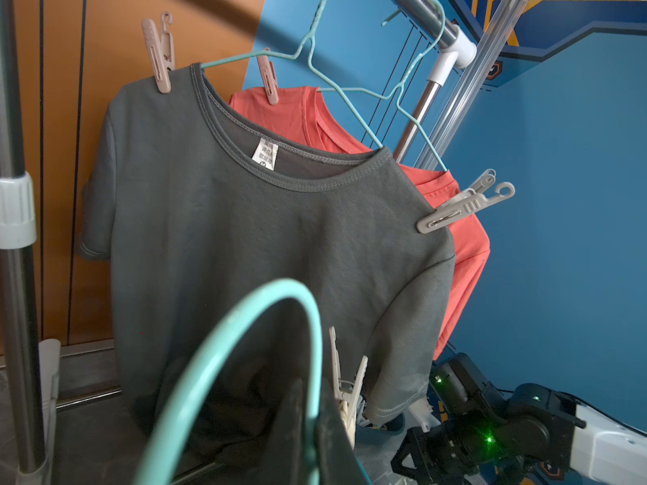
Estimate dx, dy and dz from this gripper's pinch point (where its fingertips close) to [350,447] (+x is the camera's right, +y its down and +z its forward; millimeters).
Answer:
(11, -3, -30)

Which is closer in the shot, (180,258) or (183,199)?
(183,199)

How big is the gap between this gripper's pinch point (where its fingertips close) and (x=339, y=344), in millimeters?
238

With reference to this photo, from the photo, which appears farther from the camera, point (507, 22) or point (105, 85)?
point (507, 22)

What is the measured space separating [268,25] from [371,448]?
2.509 ft

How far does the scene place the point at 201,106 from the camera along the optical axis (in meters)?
0.264

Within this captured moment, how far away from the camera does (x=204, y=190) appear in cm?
29.7

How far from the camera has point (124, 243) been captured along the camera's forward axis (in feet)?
1.033

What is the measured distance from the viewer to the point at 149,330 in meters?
0.359

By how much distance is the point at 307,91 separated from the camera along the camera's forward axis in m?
0.343

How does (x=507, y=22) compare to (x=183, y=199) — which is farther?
(x=507, y=22)

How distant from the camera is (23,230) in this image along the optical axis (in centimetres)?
18.7

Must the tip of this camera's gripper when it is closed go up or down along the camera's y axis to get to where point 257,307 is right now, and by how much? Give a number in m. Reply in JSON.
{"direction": "up", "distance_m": 0.035}

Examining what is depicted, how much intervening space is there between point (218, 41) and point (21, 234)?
0.343 m

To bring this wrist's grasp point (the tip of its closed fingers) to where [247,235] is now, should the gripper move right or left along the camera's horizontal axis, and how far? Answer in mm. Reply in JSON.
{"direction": "left", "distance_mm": 84}

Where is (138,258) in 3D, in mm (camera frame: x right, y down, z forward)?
(-227, 18, 321)

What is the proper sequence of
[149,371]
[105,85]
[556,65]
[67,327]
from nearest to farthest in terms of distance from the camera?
[105,85]
[149,371]
[67,327]
[556,65]

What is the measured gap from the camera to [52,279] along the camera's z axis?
422 millimetres

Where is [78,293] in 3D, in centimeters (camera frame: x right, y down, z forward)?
(-43.2, 8.3, 45.7)

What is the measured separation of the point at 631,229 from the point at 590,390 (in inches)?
12.14

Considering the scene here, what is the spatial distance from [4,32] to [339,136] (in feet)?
0.973

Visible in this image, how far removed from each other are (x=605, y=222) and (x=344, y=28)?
0.620 meters

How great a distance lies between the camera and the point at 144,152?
28.9 cm

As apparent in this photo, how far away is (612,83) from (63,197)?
3.270 ft

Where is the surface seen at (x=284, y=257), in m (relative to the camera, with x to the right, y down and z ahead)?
(-0.047, 0.016, 0.317)

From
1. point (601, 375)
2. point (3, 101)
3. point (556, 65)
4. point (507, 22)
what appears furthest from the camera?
point (507, 22)

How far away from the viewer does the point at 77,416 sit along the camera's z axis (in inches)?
16.12
